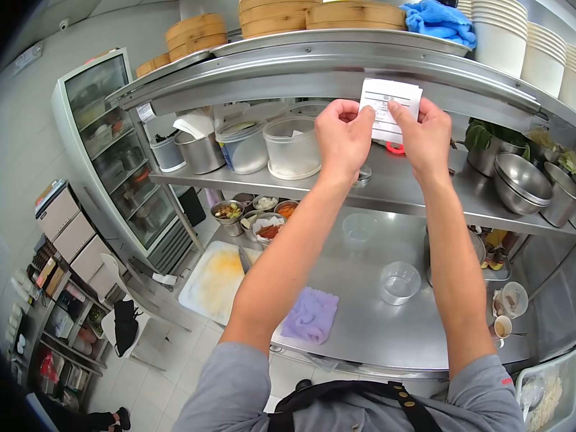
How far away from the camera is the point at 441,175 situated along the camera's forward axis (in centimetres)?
21.4

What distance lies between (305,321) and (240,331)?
472mm

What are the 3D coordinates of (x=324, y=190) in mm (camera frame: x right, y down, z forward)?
(42, -29, 249)

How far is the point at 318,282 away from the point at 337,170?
735 mm

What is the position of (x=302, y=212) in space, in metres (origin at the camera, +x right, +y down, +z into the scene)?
(0.016, -0.004, 0.263)

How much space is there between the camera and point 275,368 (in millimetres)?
1249

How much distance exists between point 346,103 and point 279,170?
0.248 m

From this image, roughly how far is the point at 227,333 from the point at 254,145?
411 mm

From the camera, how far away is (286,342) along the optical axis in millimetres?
646

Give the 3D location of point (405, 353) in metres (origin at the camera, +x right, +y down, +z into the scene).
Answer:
(0.372, 0.463, 0.556)

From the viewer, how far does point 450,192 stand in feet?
0.711

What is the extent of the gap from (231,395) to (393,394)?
0.797 ft

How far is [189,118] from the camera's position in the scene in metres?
0.453

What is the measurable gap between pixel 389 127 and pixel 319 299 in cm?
62.1

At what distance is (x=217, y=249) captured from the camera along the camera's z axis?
0.944m

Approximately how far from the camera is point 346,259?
0.910 m

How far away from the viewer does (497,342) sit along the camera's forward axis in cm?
38.6

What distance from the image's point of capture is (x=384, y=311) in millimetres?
728
